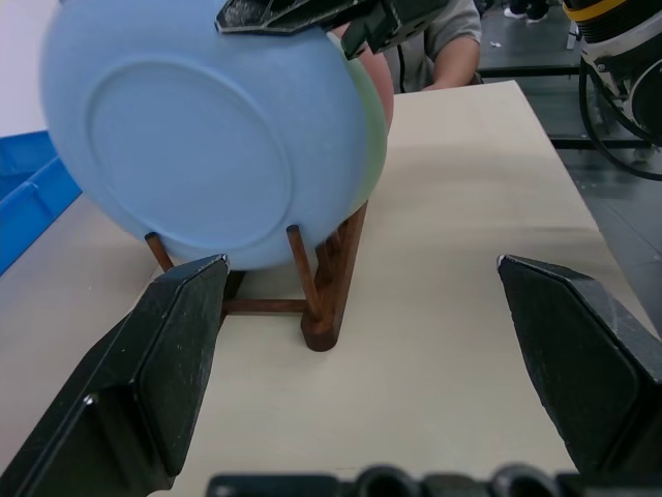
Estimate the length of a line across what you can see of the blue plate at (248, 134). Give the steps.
Actual size ≈ 17.2 cm
Endpoints: (51, 134), (365, 134)
Apparent size = 365 − 51 = 314 px
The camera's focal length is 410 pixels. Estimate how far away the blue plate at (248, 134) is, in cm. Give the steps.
Distance from the camera = focal length × actual size ÷ apparent size = 410 × 17.2 ÷ 314 = 22.5 cm
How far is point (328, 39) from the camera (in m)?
0.19
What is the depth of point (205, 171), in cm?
21.9
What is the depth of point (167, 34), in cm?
17.4
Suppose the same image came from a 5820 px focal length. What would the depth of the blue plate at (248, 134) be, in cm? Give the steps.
Distance from the camera = focal length × actual size ÷ apparent size = 5820 × 17.2 ÷ 314 = 318.8 cm
